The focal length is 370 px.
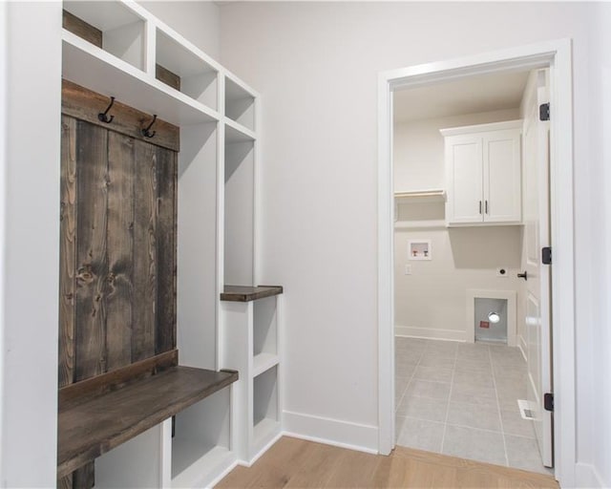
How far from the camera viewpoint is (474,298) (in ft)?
14.7

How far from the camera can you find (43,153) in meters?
0.75

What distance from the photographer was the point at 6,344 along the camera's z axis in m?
0.67

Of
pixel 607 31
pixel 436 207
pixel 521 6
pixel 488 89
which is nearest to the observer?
pixel 607 31

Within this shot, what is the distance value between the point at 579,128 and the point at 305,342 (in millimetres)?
1786

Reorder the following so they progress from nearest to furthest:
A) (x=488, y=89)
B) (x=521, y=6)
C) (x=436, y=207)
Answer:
(x=521, y=6) → (x=488, y=89) → (x=436, y=207)

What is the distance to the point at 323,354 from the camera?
7.27ft

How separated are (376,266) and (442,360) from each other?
2231mm

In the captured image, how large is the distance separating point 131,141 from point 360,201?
49.0 inches

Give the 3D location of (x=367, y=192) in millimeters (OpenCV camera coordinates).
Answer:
(352, -297, 2129)

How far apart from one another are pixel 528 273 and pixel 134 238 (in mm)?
2606

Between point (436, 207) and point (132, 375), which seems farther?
point (436, 207)

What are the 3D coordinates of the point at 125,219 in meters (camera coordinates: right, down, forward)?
(-0.88, -0.12, 1.82)

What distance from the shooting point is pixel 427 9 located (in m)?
2.03

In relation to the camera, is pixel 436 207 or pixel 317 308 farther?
pixel 436 207

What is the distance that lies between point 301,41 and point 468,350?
359cm

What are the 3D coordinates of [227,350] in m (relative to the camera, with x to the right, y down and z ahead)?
(-0.42, 0.57, 2.01)

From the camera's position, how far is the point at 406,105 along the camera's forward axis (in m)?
4.25

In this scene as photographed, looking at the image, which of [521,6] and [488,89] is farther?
[488,89]

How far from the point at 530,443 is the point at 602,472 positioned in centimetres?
63

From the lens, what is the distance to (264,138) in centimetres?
239

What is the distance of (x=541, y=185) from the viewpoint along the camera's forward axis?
1.99 meters

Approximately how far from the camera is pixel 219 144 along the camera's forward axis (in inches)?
79.4
